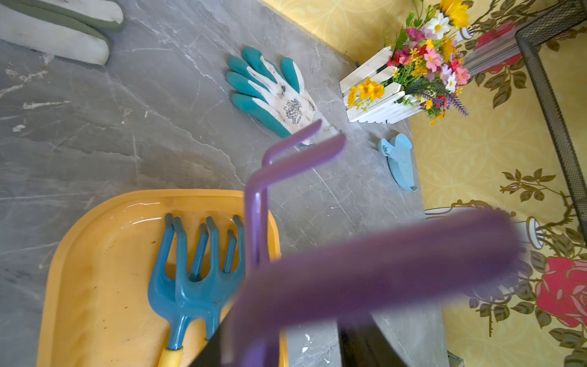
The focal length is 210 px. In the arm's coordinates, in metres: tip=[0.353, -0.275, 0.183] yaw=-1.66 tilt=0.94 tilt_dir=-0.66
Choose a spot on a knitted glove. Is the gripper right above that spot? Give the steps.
Knitted glove: pixel (273, 92)
Spot straight below the gripper: (209, 265)
Gap right in the image: about 0.075 m
Gap up in the image: about 0.230 m
Image right, in the arm's axes = (cos(yaw), sin(yaw)) = (cos(-1.66), sin(-1.66)) = (-0.089, -0.996)
Image up, in the arm's axes = (-sin(yaw), cos(yaw)) = (0.996, -0.089)
Move = gap right * image right + gap up * image up = 0.075 * (-0.089, -0.996) + 0.230 * (0.996, -0.089) = (0.222, -0.095) m
New position = tip + move = (0.353, -0.275) + (0.222, -0.095) = (0.575, -0.370) m
Distance to move = sqrt(0.222^2 + (-0.095)^2) = 0.241 m
Lined up (within 0.02 m)? 0.241 >= 0.02, so no
